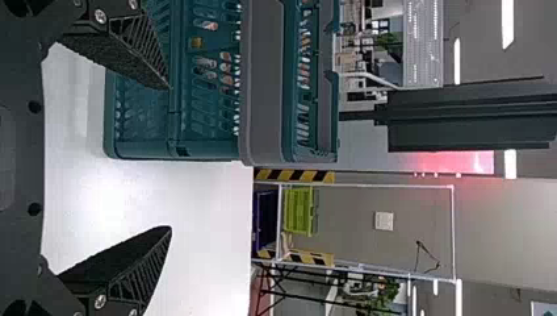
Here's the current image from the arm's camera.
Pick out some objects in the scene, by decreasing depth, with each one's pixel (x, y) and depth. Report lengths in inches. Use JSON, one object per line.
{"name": "green plastic crate", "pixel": [300, 204], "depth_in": 77.1}
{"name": "white perforated panel", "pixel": [423, 19], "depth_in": 61.0}
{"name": "black metal post", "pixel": [348, 115], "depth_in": 58.3}
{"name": "teal plastic crate", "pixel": [310, 103], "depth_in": 22.4}
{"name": "teal plastic crate", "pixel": [197, 119], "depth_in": 12.6}

